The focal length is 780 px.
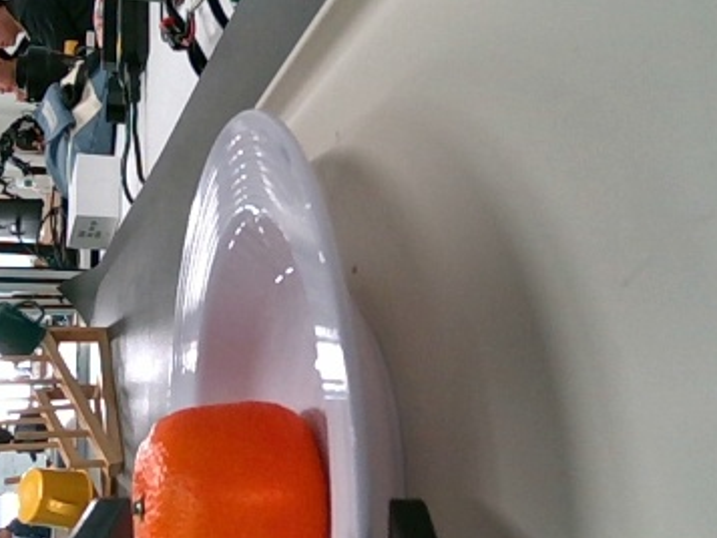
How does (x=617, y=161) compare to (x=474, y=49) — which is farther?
(x=474, y=49)

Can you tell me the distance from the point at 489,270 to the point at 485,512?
0.171ft

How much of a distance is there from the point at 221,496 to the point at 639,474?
0.440 feet

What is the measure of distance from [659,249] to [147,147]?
759mm

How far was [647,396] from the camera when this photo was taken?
0.416 ft

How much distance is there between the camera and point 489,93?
0.175m

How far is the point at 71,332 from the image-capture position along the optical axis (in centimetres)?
106.6

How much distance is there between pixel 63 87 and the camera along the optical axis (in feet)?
3.903

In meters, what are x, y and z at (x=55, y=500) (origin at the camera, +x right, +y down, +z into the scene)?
(-0.357, 0.273, 0.884)

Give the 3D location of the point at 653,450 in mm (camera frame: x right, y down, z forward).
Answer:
(46, 28, 125)

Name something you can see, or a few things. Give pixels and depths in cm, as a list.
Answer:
- orange [231, 506]: 22.5 cm
- plate [270, 253]: 27.6 cm

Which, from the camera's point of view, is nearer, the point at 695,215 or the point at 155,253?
the point at 695,215

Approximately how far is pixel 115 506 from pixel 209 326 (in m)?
0.174

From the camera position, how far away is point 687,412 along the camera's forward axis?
11.9cm

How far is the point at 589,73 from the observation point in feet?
0.472

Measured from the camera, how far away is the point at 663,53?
0.417 feet

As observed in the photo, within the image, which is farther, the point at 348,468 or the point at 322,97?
the point at 322,97

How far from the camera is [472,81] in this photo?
181mm
